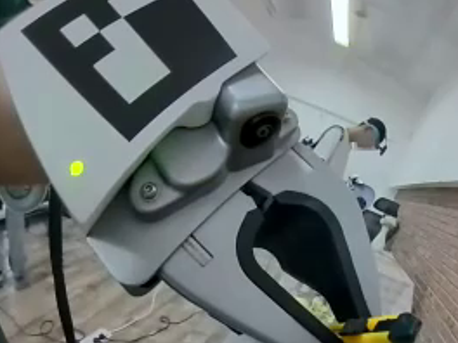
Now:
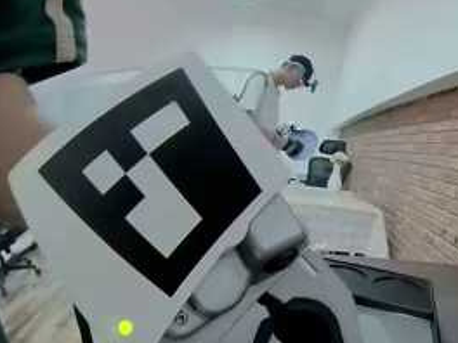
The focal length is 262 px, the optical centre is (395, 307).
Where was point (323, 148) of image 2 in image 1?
[377, 204]
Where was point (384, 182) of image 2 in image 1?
[423, 254]
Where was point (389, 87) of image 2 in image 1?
[449, 170]
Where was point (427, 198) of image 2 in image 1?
out of view
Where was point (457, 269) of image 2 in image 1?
out of view
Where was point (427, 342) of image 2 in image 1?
out of view
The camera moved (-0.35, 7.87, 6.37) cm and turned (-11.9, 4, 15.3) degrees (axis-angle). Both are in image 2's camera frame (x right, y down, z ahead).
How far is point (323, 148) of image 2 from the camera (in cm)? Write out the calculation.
Same point in image 1: (377, 204)
Lens distortion: too large to triangulate
Estimated depth ≈ 253.1 cm
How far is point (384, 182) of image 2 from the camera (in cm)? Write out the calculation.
Same point in image 1: (423, 254)
Lens distortion: too large to triangulate
Estimated depth ≈ 178.1 cm
